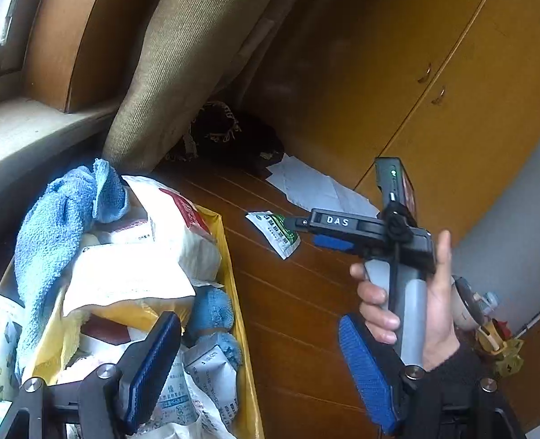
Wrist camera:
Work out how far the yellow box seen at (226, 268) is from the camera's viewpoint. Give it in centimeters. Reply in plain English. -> From where the picture was taken, the yellow box seen at (226, 268) is about 25.1 cm away.
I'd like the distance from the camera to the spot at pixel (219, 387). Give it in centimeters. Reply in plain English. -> The spot at pixel (219, 387) is at a depth of 14.2 cm.
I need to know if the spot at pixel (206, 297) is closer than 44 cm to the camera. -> Yep.
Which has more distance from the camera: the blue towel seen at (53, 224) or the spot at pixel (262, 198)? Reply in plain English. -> Comparing the spot at pixel (262, 198) with the blue towel seen at (53, 224), the object at greater depth is the spot at pixel (262, 198).
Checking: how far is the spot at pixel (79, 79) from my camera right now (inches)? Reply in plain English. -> The range from the camera to the spot at pixel (79, 79) is 8.3 in.
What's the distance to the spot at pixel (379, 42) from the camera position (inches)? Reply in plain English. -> The distance between the lens and the spot at pixel (379, 42) is 21.8 in.
